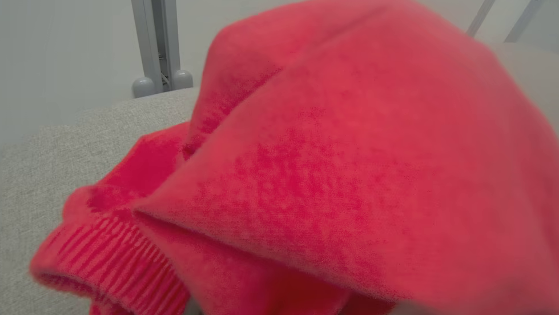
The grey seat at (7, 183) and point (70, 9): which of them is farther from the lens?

point (70, 9)

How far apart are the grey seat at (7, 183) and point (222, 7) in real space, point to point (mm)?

454

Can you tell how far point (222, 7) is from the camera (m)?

0.503

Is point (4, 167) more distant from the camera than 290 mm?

No.

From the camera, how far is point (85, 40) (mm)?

410

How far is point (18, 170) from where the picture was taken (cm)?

17.5

